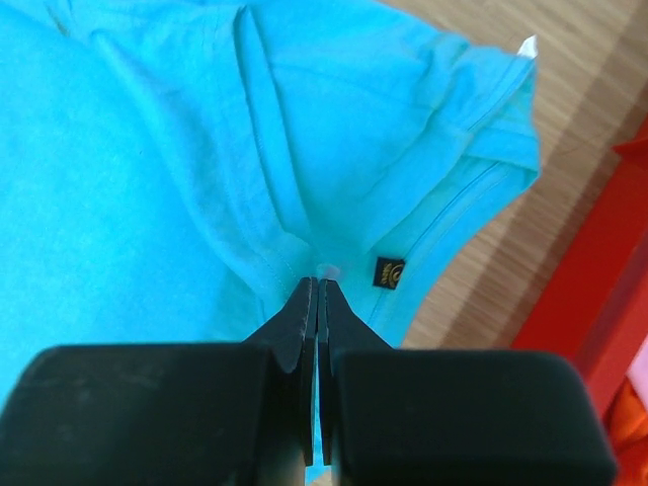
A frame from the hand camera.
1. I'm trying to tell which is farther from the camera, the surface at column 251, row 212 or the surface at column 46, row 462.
The surface at column 251, row 212 is the more distant one.
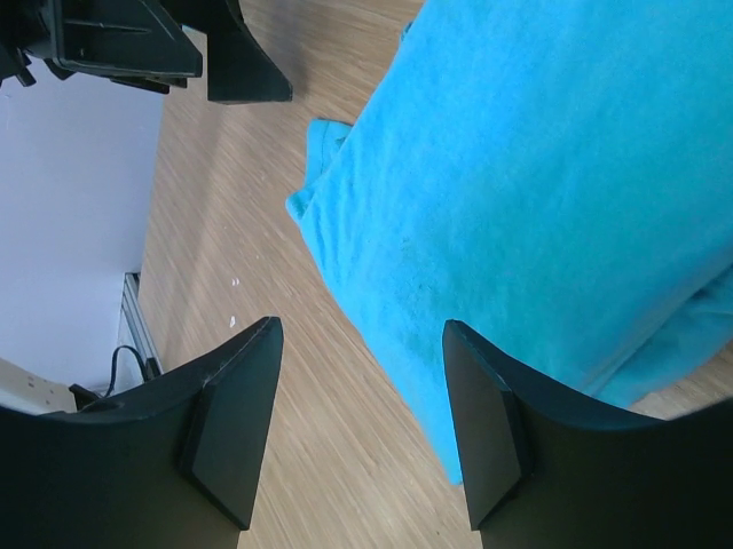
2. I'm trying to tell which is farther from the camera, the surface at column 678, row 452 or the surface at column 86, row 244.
The surface at column 86, row 244 is the more distant one.
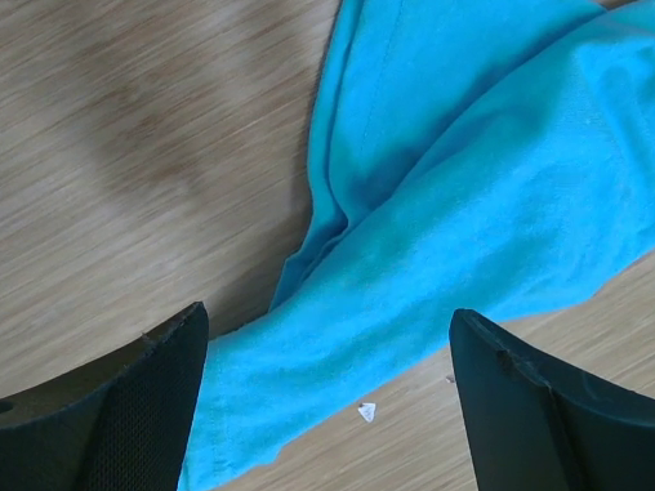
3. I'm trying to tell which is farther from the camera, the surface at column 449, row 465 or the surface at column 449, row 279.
The surface at column 449, row 465 is the more distant one.
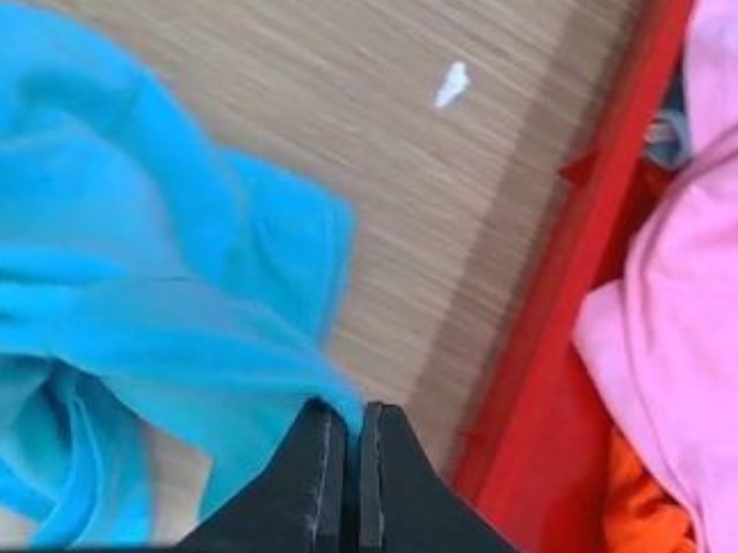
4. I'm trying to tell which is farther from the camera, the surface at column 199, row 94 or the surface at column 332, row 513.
The surface at column 199, row 94 is the more distant one.
